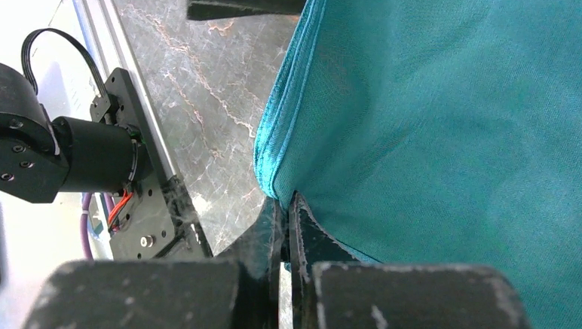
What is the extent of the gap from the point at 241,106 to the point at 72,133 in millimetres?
134

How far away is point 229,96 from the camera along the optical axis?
9.96 inches

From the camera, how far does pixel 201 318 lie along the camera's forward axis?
1.20 inches

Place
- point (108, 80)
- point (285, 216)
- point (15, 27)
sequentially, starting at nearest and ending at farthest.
point (285, 216) → point (108, 80) → point (15, 27)

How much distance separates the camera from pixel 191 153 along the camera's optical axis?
273 mm

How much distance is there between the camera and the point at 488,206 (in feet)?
0.498

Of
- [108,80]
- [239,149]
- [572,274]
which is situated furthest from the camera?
[108,80]

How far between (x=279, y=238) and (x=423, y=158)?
10.4 cm

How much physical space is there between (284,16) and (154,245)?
20.9 centimetres

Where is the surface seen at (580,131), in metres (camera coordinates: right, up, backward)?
(0.119, 0.014, -0.133)

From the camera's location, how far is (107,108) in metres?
0.323

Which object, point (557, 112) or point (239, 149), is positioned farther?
point (239, 149)

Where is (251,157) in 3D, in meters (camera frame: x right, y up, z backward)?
(-0.028, 0.005, -0.235)

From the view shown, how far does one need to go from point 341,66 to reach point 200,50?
0.522 ft

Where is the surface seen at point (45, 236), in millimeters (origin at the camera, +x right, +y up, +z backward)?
(-316, -93, -415)

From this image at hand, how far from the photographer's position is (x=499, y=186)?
0.150 metres

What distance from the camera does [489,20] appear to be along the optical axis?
0.153m

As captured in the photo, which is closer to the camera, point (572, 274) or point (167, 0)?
point (572, 274)

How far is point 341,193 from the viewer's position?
0.164 metres

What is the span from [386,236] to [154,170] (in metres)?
0.204

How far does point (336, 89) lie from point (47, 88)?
0.476 metres

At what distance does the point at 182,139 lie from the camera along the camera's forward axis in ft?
0.922
